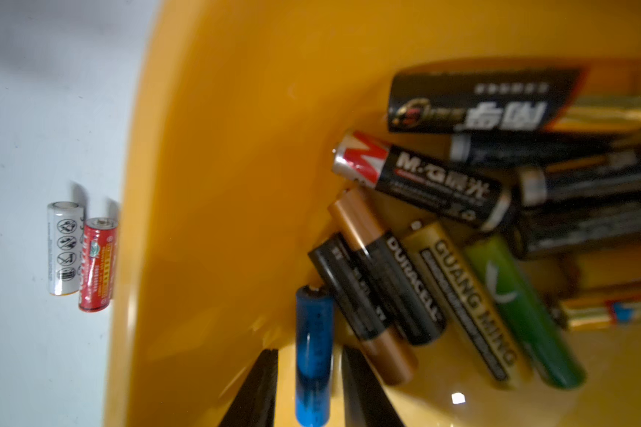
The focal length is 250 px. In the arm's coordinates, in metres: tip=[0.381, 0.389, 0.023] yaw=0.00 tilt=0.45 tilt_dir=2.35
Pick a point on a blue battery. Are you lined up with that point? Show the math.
Blue battery: at (312, 369)
Where the gripper would land: (307, 362)
Offset right in the picture ≈ 0.004 m
Offset up in the picture ≈ 0.003 m
Picture right, in the arm's axes = (cos(yaw), sin(yaw)) = (cos(0.00), sin(0.00)) = (1.000, 0.000)
Picture up, in the arm's axes = (-sin(yaw), cos(yaw)) = (0.000, 1.000)
Move = offset right × picture right + offset up × picture up = 0.004 × (1.000, 0.000) + 0.003 × (0.000, 1.000) = (0.004, 0.003) m
New position = tip + move = (0.381, 0.389) + (0.004, 0.003) = (0.385, 0.392) m
Distance to move = √(0.004² + 0.003²) = 0.005 m
Lined up (within 0.02 m)? 0.005 < 0.02, so yes
